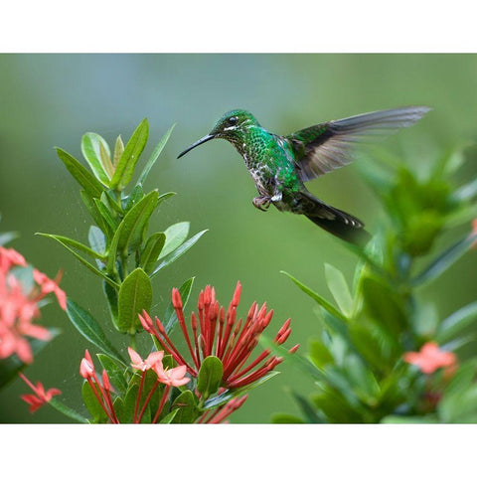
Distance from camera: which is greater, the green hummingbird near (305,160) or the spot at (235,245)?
The spot at (235,245)
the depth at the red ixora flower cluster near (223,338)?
0.515 metres
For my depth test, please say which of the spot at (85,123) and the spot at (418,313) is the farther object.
The spot at (85,123)
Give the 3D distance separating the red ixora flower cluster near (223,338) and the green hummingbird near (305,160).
0.188 metres
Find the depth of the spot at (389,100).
0.795 metres
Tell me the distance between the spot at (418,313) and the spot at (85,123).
0.362 metres
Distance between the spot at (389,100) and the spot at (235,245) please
0.157 metres
